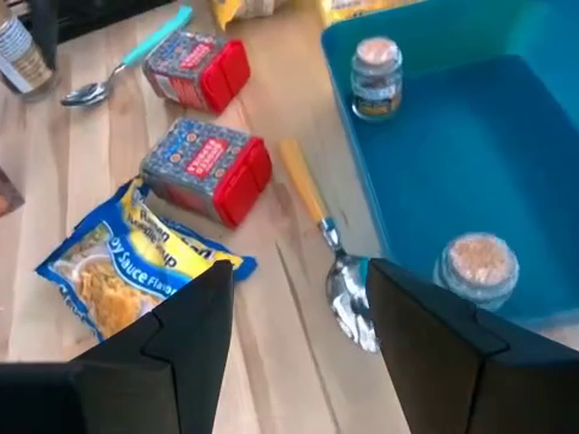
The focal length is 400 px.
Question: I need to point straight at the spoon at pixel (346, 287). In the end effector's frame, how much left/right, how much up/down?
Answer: right: 3.9 cm, down: 8.3 cm

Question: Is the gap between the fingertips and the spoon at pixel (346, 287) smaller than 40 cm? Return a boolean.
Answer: true

